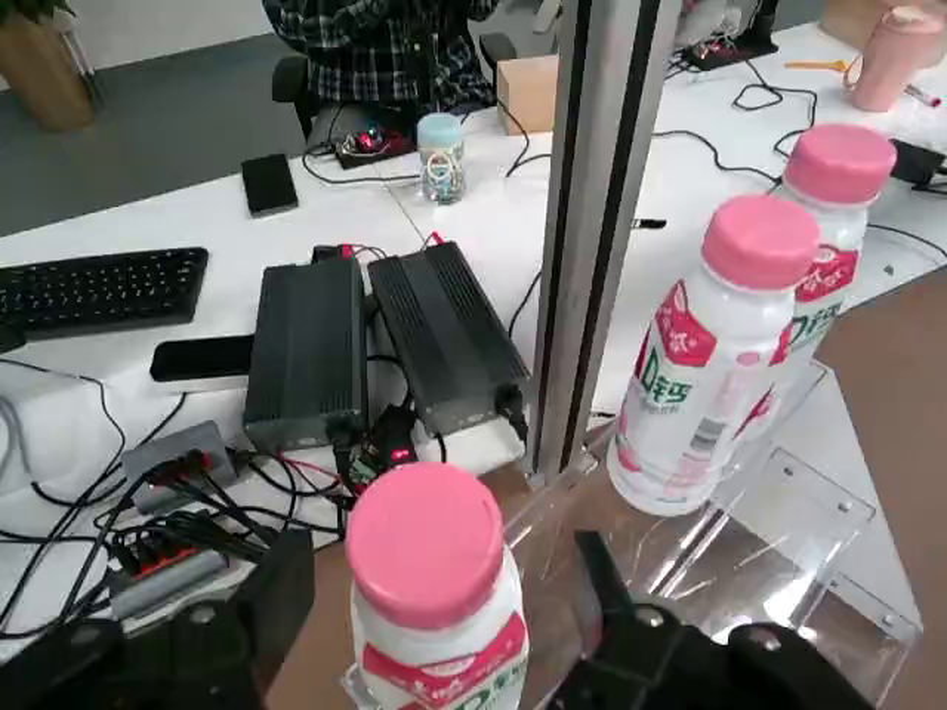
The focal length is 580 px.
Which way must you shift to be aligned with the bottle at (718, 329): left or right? Right
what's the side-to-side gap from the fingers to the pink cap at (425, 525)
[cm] Left by 0.4 cm
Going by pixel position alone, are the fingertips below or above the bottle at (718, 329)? Below
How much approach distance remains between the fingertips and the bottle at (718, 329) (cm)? Roughly 8.9 cm
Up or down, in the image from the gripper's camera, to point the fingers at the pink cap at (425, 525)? Up
